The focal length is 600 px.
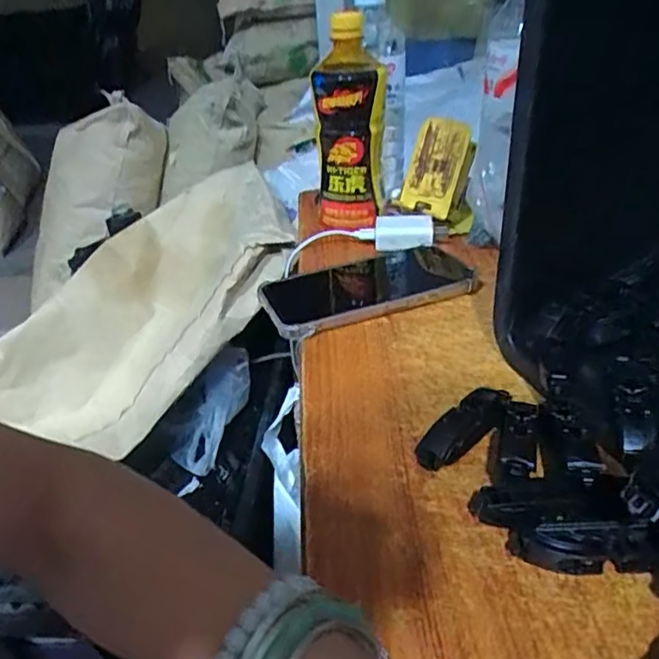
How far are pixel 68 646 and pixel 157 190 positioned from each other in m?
1.12

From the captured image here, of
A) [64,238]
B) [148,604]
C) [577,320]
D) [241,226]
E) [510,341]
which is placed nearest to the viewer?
[148,604]

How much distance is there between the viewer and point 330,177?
579 mm

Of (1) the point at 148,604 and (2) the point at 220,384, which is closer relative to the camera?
(1) the point at 148,604

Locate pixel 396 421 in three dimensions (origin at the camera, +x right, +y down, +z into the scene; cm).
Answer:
(4.1, 5.6, 36.1)

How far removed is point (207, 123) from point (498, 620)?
4.291 ft

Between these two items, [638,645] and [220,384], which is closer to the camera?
[638,645]

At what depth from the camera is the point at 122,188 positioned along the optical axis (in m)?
1.50

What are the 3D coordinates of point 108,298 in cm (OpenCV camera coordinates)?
(-30.0, -4.2, 81.3)

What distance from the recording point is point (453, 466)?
0.33 meters

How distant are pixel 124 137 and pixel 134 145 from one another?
1.09 inches

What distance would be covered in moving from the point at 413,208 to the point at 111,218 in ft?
3.35

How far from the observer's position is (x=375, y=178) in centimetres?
58.9

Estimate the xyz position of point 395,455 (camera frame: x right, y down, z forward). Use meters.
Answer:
(0.037, 0.071, 0.337)

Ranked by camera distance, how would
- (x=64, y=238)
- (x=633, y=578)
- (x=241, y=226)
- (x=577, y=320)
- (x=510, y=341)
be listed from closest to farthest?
(x=633, y=578), (x=577, y=320), (x=510, y=341), (x=241, y=226), (x=64, y=238)

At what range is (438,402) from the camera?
373mm

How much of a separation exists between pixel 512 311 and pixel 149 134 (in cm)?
122.6

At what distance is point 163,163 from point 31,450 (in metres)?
1.31

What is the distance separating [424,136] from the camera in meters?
0.58

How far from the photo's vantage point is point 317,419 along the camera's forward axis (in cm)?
36.8

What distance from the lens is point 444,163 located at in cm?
57.5

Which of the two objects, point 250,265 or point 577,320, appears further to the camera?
point 250,265

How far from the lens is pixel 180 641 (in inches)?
8.78
